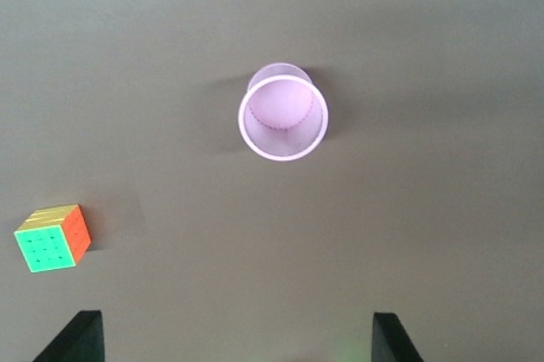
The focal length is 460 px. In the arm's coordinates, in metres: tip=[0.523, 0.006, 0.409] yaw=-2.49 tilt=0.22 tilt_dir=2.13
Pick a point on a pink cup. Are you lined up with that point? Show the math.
Pink cup: at (284, 112)
Where the gripper would land: (264, 118)
Gap right in the picture ~ 0.024 m
Gap up in the picture ~ 0.007 m
Picture right, in the arm's axes = (cos(yaw), sin(yaw)) = (cos(-2.49), sin(-2.49)) = (-0.795, -0.606)
Picture up, in the arm's axes = (-sin(yaw), cos(yaw)) = (0.606, -0.795)
Move = gap right * picture right + gap up * picture up = 0.024 * (-0.795, -0.606) + 0.007 * (0.606, -0.795) = (-0.015, -0.020) m
New position = tip + move = (0.523, 0.006) + (-0.015, -0.020) = (0.508, -0.014) m
Distance to move = sqrt((-0.015)**2 + (-0.020)**2) = 0.025 m
Lined up (within 0.02 m)? 0.025 >= 0.02, so no
